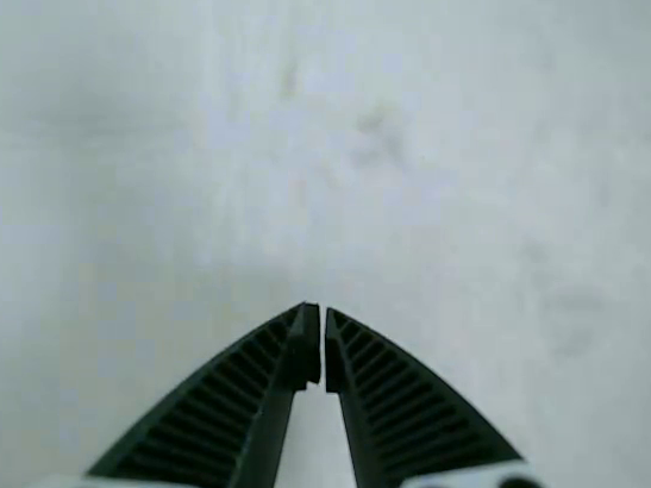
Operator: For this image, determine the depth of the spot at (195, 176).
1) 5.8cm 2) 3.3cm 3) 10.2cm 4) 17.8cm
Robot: 4
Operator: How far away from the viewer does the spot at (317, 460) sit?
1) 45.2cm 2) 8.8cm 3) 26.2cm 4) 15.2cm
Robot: 4
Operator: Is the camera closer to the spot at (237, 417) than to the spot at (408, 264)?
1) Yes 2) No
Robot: 1
